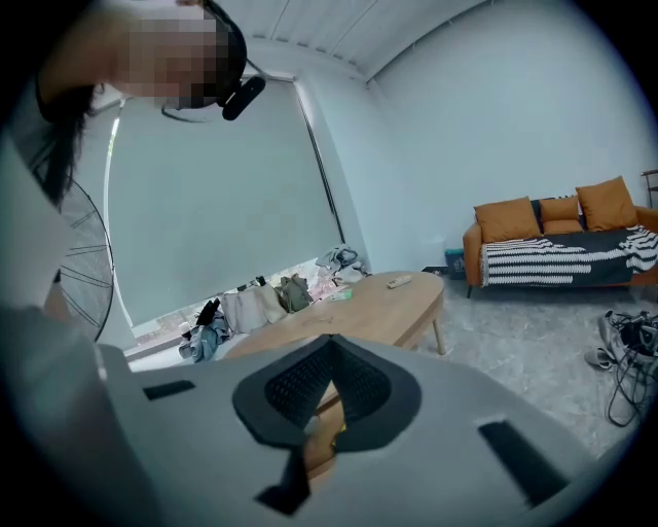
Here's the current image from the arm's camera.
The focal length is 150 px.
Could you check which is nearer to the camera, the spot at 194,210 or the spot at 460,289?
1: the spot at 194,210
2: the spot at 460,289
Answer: 1
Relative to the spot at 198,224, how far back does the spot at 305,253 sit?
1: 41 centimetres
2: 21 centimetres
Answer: 1
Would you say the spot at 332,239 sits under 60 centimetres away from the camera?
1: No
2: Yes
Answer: 1
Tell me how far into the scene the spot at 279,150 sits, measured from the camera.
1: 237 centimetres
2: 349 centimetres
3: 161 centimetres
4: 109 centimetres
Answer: 4
